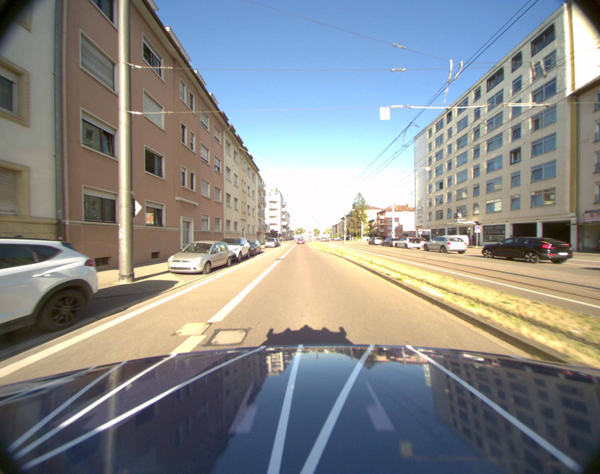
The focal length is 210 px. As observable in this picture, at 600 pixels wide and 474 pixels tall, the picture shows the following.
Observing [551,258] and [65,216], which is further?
[551,258]

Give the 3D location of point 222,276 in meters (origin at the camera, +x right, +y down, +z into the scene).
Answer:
(-3.62, 1.71, 9.66)

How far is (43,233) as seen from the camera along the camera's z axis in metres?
7.18

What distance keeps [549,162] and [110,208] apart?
123 ft

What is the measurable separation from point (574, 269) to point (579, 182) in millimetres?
15392

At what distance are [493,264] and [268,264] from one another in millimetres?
13587

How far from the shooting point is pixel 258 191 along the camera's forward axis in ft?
133

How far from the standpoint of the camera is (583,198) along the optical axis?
1966cm

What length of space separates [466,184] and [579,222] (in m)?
15.1

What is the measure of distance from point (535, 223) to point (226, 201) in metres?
35.7

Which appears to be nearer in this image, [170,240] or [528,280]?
[528,280]

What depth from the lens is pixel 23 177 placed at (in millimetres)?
6634

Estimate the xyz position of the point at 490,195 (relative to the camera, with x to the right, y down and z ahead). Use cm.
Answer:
(2602, -605, 2891)

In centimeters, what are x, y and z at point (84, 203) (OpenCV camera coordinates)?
(-926, -154, 900)

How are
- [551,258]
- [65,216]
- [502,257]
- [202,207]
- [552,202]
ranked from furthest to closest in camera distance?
[552,202], [202,207], [502,257], [551,258], [65,216]

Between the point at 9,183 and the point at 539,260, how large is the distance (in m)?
23.7

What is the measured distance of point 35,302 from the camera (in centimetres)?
334

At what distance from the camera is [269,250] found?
26.9 m

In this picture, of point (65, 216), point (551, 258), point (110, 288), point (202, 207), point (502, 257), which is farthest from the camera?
point (202, 207)

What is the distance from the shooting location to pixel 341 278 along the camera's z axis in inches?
335

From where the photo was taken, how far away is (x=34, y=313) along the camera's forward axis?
328 cm

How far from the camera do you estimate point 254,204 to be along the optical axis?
37627 mm

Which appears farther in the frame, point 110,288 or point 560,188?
point 560,188
